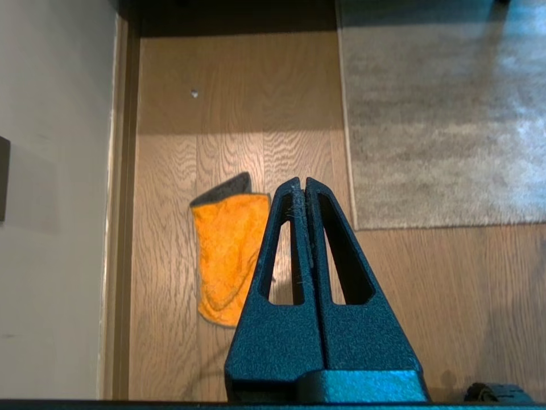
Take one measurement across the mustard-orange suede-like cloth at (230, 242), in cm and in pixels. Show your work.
Real span ≈ 22.6 cm
Edge pixels: (230, 196), (230, 326)
Apparent span = 326 - 196 = 130 px
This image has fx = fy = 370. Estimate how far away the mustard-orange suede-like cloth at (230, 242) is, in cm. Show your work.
Distance = focal length * real span / apparent span = 370 * 22.6 / 130 = 64.3 cm
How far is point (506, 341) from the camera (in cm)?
63.4
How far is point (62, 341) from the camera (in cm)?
47.7
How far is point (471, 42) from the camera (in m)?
0.72
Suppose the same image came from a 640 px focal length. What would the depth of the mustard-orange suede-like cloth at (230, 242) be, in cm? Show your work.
Distance = focal length * real span / apparent span = 640 * 22.6 / 130 = 111.3 cm
